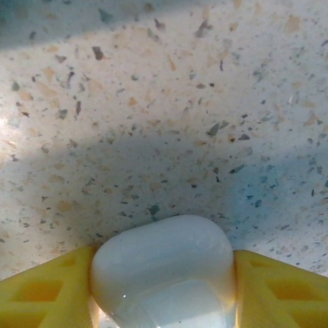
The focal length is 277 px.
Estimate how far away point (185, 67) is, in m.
0.063
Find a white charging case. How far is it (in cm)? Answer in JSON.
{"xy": [164, 264], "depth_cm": 7.7}
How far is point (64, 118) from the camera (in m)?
0.066
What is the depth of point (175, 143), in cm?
7.4
